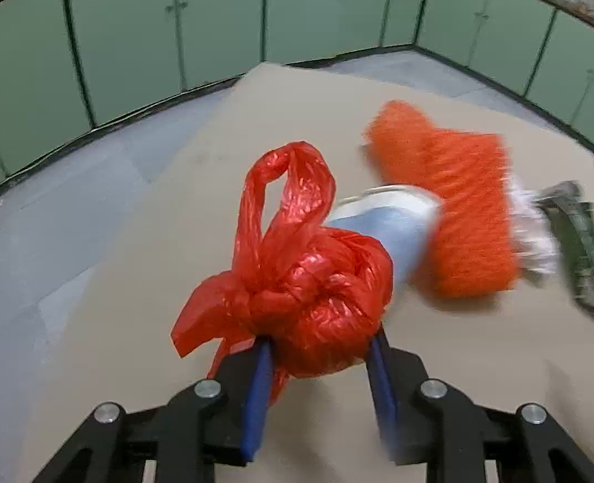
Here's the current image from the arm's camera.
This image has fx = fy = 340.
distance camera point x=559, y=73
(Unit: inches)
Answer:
Around 55.0 in.
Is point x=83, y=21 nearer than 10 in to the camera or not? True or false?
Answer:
False
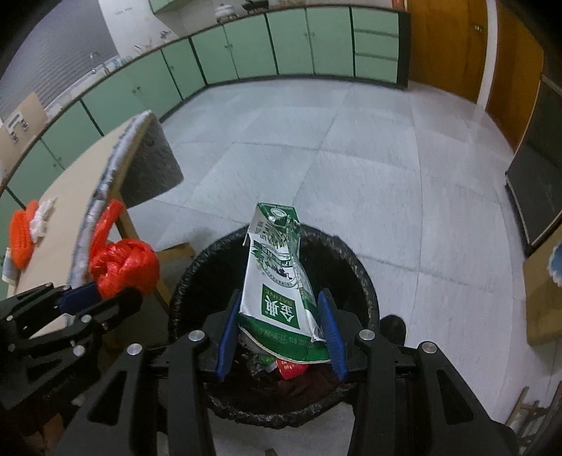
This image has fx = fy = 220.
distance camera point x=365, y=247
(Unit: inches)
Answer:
Around 25.5 in.
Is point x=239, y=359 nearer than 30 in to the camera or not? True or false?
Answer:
True
